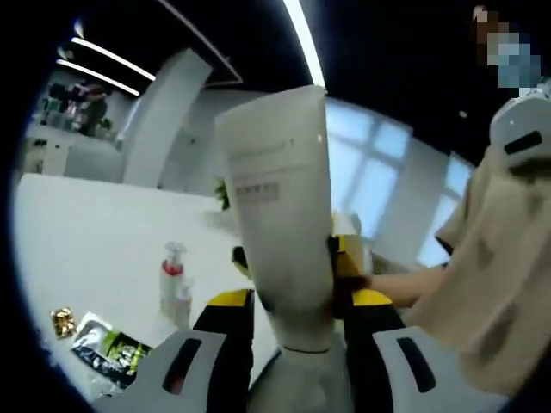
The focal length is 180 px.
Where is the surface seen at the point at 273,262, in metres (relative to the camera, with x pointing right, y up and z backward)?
(-0.009, -0.024, -0.084)

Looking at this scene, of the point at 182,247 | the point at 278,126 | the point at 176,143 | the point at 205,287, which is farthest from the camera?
the point at 176,143

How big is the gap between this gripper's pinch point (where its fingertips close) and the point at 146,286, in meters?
0.42

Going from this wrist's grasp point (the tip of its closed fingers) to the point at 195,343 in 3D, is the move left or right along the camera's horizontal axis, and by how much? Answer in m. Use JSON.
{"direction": "left", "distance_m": 0.038}

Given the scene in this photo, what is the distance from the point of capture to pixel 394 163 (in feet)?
6.93

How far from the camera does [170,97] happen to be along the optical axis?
5.871 ft

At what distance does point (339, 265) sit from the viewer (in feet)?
0.28

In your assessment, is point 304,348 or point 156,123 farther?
point 156,123

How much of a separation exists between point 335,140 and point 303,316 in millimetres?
2500

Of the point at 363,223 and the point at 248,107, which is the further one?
the point at 363,223

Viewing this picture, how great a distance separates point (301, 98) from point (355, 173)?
2.36 metres

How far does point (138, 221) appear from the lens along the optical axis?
1.763 feet

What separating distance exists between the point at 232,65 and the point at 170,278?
10.336 ft

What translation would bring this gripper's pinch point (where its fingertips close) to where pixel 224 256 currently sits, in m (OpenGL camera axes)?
(-0.270, -0.127, -0.550)

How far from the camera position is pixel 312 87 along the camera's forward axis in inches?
2.71

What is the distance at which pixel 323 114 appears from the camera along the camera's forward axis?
7.1 cm

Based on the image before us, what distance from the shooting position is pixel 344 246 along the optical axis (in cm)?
7.7

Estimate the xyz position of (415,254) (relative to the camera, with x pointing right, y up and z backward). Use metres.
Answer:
(1.638, -0.566, -2.009)

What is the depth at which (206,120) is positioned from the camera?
8.903 feet

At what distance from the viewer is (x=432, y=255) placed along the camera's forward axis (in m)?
1.93

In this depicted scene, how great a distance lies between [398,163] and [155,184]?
3684mm

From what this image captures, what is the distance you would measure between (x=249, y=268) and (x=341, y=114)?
270.1 centimetres

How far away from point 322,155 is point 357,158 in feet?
7.91

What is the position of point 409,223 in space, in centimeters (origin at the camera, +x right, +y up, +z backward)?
(152.3, -14.8, -205.0)

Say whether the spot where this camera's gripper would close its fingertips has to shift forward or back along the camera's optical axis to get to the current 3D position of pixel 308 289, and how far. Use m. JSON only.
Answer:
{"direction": "back", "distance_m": 0.040}

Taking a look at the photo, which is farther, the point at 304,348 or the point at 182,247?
the point at 182,247

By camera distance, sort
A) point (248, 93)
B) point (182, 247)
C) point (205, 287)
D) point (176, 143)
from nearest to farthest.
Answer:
point (182, 247)
point (205, 287)
point (248, 93)
point (176, 143)
